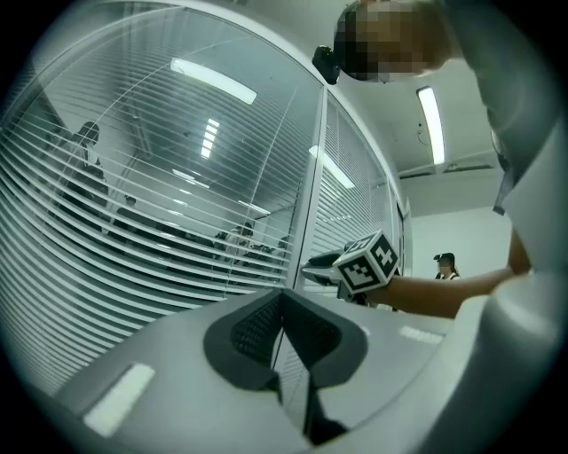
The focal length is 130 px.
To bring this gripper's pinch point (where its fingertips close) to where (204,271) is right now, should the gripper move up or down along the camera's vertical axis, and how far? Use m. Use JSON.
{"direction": "down", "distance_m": 0.034}

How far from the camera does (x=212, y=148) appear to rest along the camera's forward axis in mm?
259

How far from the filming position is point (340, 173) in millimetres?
565

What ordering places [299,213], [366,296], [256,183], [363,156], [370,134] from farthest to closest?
[370,134] > [363,156] > [299,213] > [256,183] > [366,296]

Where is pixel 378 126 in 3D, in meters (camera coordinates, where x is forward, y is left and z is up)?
(1.290, -1.230, 1.307)

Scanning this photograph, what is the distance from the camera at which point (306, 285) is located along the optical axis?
14.51 inches

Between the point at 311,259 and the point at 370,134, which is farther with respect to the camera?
the point at 370,134

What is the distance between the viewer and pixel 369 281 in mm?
167

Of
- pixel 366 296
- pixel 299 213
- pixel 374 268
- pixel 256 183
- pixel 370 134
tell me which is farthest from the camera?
pixel 370 134

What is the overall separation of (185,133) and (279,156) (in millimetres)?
249

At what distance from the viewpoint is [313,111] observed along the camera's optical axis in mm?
513

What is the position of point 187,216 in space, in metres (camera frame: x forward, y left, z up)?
(0.219, 0.180, 0.018)

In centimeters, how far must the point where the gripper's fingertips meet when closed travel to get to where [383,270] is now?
14.2

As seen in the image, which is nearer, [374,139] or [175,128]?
[175,128]

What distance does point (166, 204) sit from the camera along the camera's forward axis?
0.207 meters

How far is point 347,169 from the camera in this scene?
2.005ft

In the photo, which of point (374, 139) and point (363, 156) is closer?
point (363, 156)

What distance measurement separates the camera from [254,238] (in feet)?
1.015

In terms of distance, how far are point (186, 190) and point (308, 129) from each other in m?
0.492

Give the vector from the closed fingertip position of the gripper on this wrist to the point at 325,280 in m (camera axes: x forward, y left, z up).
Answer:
(0.143, -0.075, -0.057)

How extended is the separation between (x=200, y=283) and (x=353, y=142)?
1.046 m

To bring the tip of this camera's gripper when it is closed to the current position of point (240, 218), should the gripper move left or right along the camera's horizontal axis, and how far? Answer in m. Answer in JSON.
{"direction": "left", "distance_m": 0.107}

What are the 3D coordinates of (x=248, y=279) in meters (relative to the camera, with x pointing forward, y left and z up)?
(0.283, 0.081, -0.121)

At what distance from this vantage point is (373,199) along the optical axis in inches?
30.75

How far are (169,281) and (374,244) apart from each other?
0.356m

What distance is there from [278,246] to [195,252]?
194mm

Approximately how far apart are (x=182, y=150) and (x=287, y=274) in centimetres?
38.6
